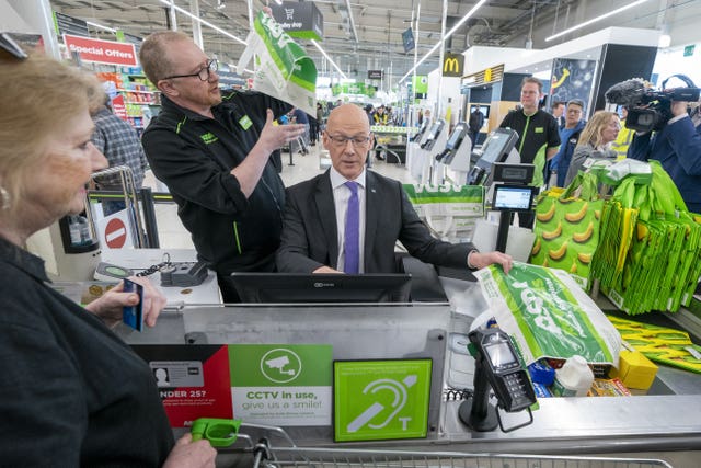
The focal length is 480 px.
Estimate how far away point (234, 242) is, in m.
1.570
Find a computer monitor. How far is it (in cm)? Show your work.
Location: (322, 288)
Endpoints: (228, 280), (410, 288)
Apparent span = sqrt((410 - 228)^2 + (288 - 280)^2) = 182 px
True span: about 35.8 cm
Distance = focal length * true span / apparent span = 480 * 35.8 / 182 = 94.4 cm
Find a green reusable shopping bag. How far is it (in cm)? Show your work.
Location: (548, 314)
Endpoints: (475, 272), (618, 354)
Apparent span = sqrt((618 - 475)^2 + (354 - 272)^2) = 165 px
True span: about 40.1 cm
Distance = focal length * true span / apparent span = 480 * 40.1 / 165 = 116.7 cm
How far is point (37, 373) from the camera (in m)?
0.581
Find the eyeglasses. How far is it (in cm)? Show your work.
Location: (202, 71)
Endpoints: (164, 79), (217, 66)
Apparent span = sqrt((217 - 164)^2 + (79 - 66)^2) = 55 px
True span: about 16.6 cm
Distance = focal length * true span / apparent span = 480 * 16.6 / 55 = 144.9 cm
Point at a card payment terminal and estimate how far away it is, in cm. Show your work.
Location: (497, 378)
Endpoints: (495, 328), (495, 427)
Apparent span = 427 - 328 = 99 px
True span: about 18.1 cm
Distance = focal length * true span / apparent span = 480 * 18.1 / 99 = 87.8 cm
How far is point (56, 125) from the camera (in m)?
0.652
